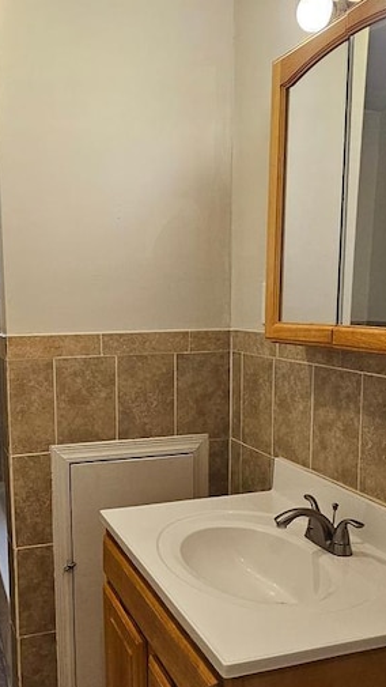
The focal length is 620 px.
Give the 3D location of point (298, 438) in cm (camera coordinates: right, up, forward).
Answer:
(27, -26, 167)

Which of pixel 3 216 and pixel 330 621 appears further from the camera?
pixel 3 216

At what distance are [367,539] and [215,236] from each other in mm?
1030

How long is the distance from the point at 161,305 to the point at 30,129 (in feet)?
2.08

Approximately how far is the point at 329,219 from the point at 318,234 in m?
0.04

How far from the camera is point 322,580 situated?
1.31 meters

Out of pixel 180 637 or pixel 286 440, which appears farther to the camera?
pixel 286 440

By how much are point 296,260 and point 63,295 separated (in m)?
0.68

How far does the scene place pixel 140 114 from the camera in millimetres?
1874

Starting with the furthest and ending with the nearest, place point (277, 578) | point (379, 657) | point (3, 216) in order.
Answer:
point (3, 216)
point (277, 578)
point (379, 657)

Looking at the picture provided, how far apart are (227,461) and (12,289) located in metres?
0.90

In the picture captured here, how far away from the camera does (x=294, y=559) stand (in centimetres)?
143

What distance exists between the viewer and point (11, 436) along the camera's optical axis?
1.76m

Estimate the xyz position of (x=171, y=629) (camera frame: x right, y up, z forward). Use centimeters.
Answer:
(-4, -54, 114)

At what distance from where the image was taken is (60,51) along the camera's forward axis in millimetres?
1766

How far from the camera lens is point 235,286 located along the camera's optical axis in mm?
2014

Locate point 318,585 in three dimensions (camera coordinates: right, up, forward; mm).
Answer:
(260, -516, 1311)

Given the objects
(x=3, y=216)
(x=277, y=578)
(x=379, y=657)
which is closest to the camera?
(x=379, y=657)

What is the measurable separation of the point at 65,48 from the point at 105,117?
0.21 meters

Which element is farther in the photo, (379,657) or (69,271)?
(69,271)

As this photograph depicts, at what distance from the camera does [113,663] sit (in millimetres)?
1495

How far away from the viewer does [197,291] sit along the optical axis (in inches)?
78.7

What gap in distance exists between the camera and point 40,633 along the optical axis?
1839mm
